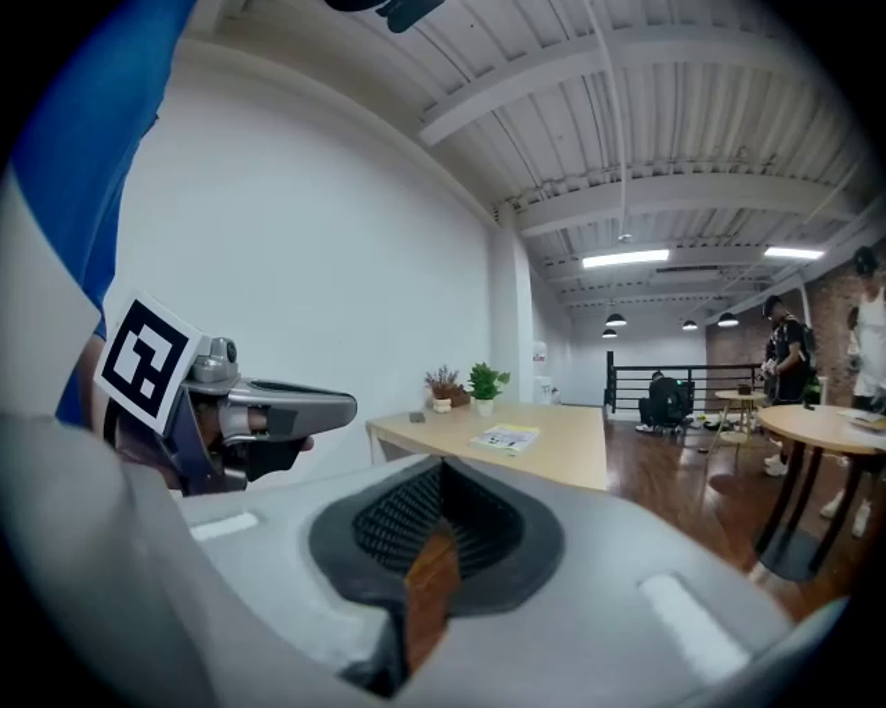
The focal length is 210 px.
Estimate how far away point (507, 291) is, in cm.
216.2
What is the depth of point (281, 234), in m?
0.692
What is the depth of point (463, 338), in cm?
172.6
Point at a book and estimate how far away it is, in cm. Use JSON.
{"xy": [505, 441], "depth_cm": 69.7}
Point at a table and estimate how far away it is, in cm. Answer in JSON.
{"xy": [568, 454], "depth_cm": 57.1}
